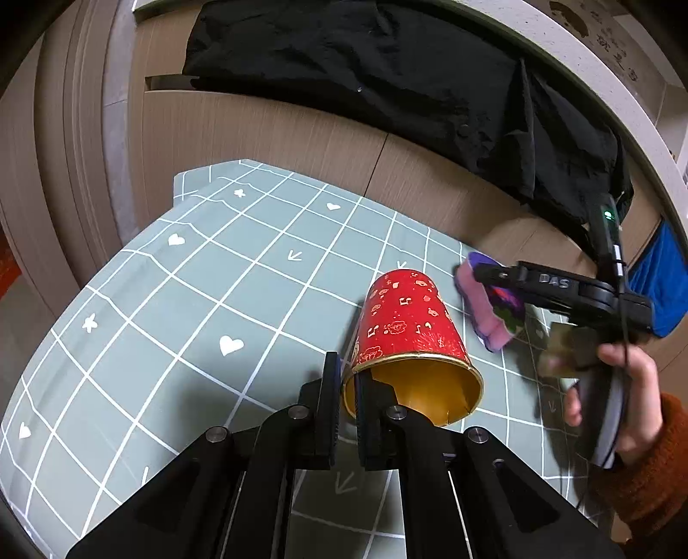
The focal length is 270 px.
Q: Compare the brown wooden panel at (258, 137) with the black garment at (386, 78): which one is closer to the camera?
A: the black garment
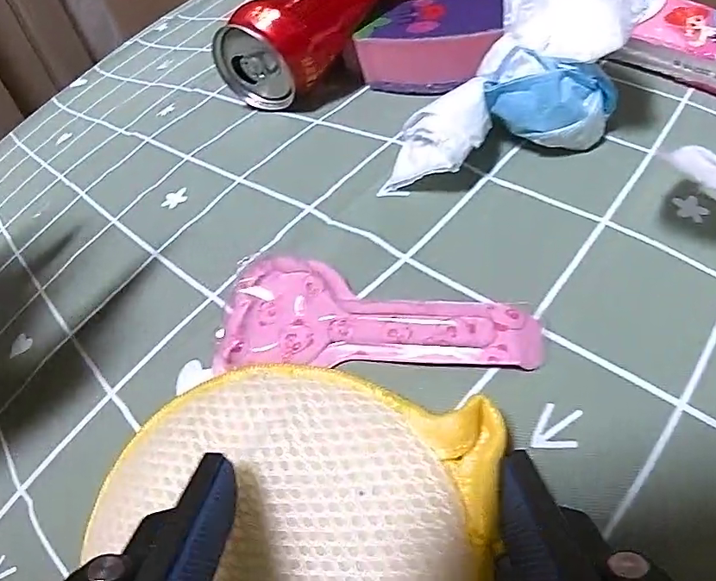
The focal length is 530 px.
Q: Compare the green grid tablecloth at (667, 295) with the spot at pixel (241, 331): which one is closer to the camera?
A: the green grid tablecloth at (667, 295)
